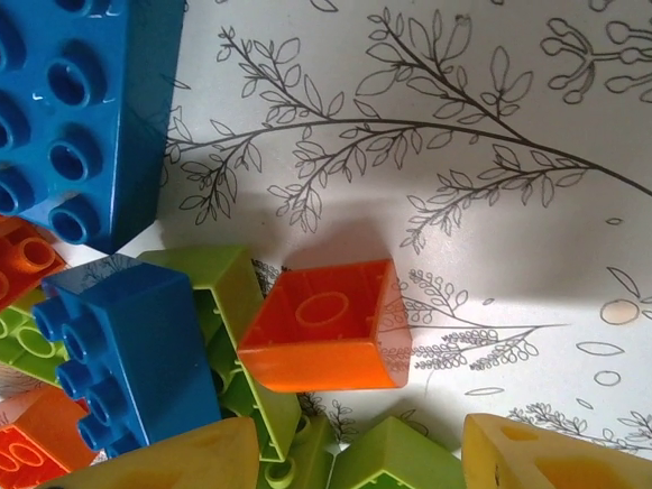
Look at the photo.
Say the depth of the orange lego located at 330,328. Answer in millimetres. Reply in plain English. Around 98 mm.
Say the depth of the green brick located at 397,485. Answer in millimetres. Reply in plain English. Around 131 mm.
Say the depth of the blue lego located at 83,67. Answer in millimetres. Reply in plain English. Around 77 mm.
Tell me how to nudge the arm so it's aiming right at the green brick located at 397,485. Answer in millimetres. Reply in plain English. Approximately 12 mm right and 42 mm down.
To center the orange lego located at 330,328 on the gripper's axis, what sideways and vertical motion is required (millimetres)? Reply in plain English. That's 6 mm left and 18 mm up.
To center the blue lego located at 83,67 on the gripper's axis, what sideways and vertical motion is required (millimetres)? Reply in plain English. That's 49 mm left and 72 mm up.
